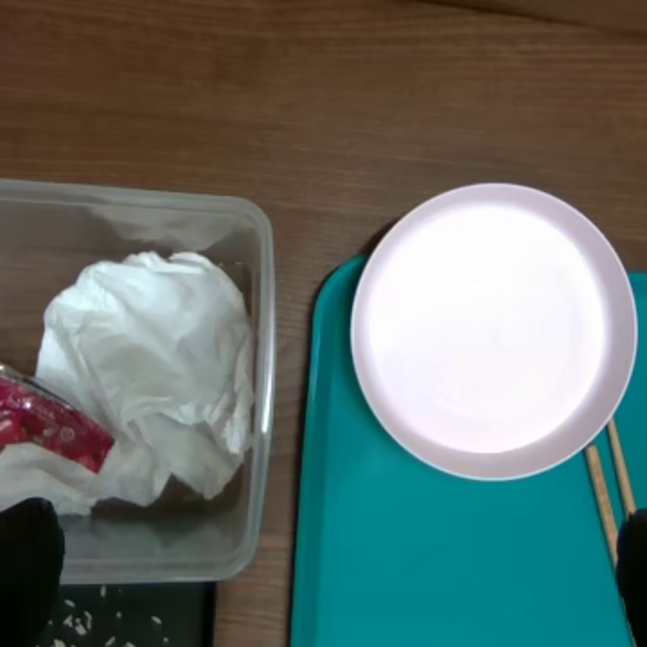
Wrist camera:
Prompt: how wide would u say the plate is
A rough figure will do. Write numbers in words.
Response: one hundred eighty-eight millimetres

